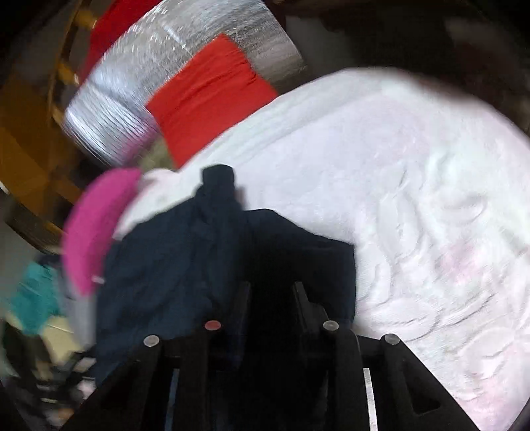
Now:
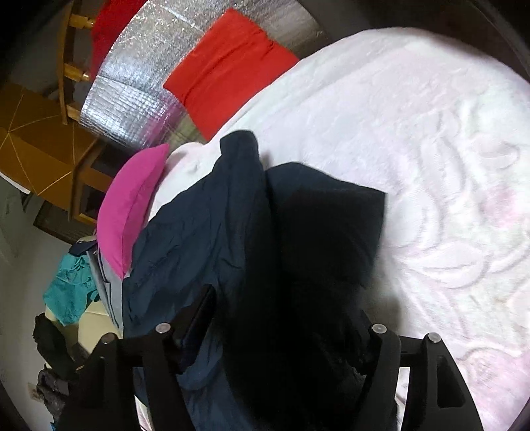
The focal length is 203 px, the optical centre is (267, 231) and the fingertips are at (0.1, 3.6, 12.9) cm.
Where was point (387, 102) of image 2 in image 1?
[353, 153]
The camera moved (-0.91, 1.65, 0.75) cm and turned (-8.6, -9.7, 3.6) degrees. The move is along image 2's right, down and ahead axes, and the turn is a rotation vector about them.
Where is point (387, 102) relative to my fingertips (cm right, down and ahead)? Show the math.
In image 1: (353, 153)
Lens distortion: too large to triangulate
Depth: about 14.8 cm
Right of the camera: about 12.1 cm
Down from the camera: about -13.0 cm
Offset = (right, down, depth) - fingertips = (12.1, -13.0, 14.8) - (0.1, 3.6, 12.9) = (12.0, -16.6, 1.9) cm
Between the fingers? no
